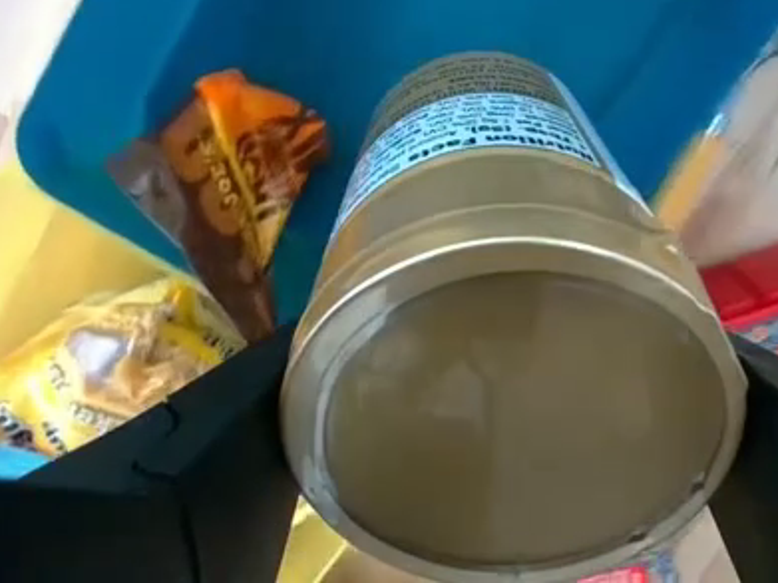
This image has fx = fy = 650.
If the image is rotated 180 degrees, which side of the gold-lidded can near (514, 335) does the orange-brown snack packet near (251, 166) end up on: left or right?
right

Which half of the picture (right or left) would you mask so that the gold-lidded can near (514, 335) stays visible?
left

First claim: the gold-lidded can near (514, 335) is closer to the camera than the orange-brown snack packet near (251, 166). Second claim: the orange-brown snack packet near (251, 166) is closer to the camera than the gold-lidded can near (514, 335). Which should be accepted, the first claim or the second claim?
the first claim

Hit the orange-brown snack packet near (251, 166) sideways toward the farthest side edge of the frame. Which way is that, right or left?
right

